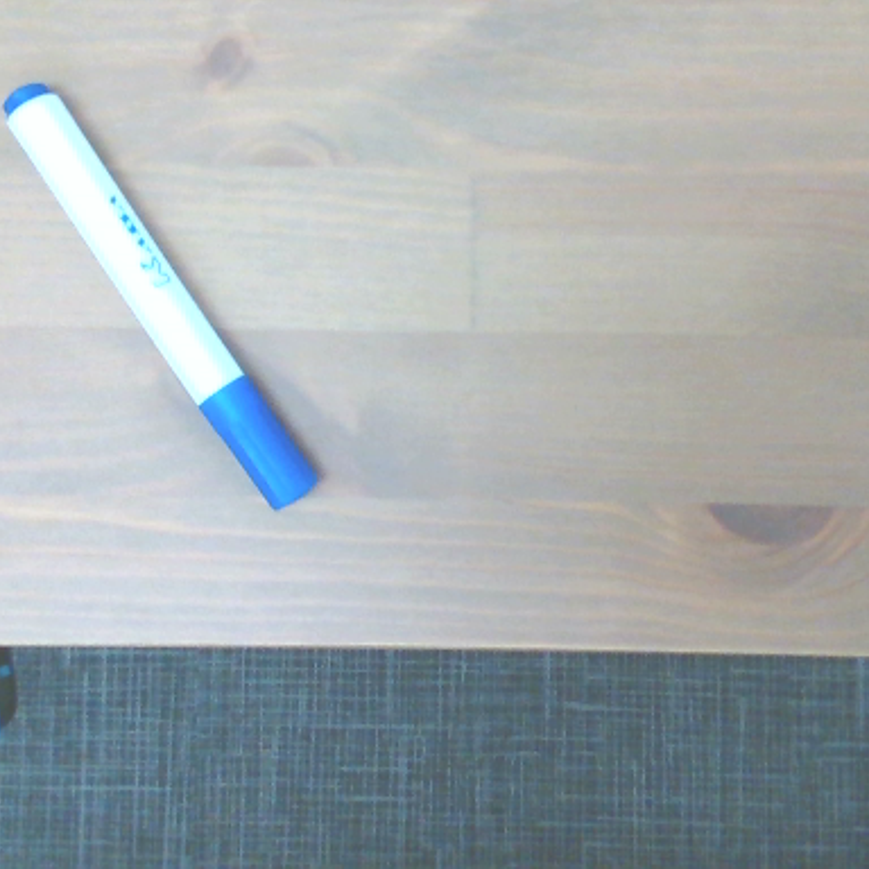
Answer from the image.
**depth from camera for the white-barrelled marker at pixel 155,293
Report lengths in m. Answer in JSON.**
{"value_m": 0.363}

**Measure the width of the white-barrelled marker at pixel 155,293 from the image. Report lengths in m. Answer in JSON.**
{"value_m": 0.015}

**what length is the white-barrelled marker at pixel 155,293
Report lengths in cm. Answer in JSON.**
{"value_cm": 13.2}

